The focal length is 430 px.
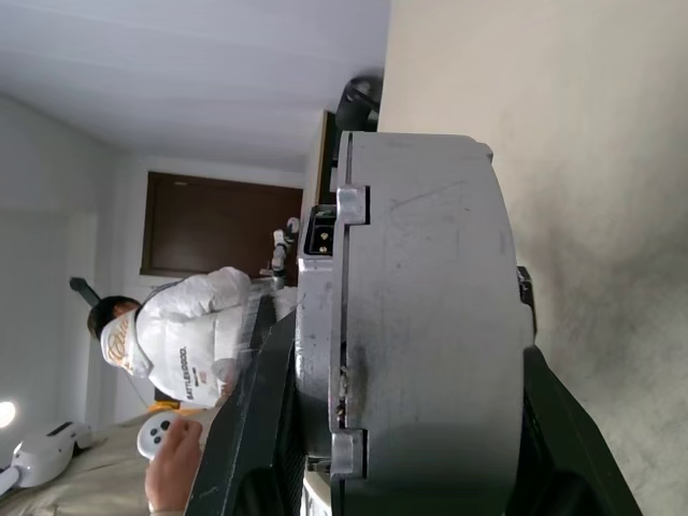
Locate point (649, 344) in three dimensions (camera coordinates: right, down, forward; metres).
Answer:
(0.102, 0.028, 0.137)

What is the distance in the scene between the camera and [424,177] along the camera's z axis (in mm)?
74

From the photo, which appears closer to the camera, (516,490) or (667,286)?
(516,490)

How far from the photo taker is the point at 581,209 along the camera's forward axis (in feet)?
0.585

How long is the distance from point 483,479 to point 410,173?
5.0cm

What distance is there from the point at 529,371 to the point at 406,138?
0.049 meters

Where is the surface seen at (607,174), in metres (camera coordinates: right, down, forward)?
(0.107, -0.033, 0.167)

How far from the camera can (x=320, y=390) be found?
6.9 centimetres

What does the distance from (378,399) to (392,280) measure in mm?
17

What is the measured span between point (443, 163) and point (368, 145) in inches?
0.62

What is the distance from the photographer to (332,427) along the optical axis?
63mm

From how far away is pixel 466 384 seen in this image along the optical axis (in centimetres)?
6.0

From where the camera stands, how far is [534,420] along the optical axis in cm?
6.1

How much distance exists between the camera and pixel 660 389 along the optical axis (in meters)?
0.133

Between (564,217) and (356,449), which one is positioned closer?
(356,449)

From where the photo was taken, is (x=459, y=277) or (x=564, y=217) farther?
(x=564, y=217)

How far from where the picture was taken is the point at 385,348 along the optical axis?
0.198 ft

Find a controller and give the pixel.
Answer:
(156,430)
